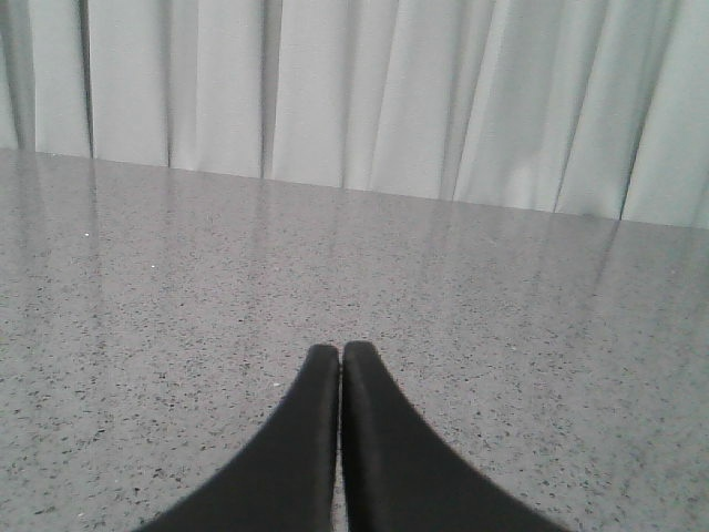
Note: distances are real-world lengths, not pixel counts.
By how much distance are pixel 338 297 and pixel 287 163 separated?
36.5cm

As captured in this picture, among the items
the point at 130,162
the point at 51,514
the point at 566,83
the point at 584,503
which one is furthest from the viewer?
the point at 130,162

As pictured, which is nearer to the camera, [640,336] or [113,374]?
[113,374]

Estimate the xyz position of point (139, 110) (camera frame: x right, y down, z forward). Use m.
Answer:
(-0.280, -0.178, 0.758)

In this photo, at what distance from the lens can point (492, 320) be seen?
43.8 cm

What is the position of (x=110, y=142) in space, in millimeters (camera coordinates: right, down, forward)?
(-328, -136, 777)

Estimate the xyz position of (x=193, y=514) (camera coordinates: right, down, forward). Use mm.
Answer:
(-16, 30, 59)

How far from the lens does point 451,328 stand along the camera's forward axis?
41.9 centimetres

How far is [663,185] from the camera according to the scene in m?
0.750

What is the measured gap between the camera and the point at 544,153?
2.504 feet

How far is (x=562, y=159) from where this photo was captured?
0.755 metres

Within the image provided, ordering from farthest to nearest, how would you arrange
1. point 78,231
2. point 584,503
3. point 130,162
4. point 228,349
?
point 130,162
point 78,231
point 228,349
point 584,503

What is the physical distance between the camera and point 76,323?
0.373m

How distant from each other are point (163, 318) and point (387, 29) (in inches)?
19.31

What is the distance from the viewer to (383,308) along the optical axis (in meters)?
0.439

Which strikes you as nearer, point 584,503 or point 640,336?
point 584,503

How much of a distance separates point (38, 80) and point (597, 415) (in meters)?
0.774

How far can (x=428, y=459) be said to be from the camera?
73 millimetres

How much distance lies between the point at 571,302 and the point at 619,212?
1.164 feet

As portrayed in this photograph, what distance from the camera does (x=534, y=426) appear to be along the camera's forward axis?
0.318m

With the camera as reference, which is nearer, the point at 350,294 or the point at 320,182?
the point at 350,294

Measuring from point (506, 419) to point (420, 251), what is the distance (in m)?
0.272

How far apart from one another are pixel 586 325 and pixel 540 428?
16.1 centimetres
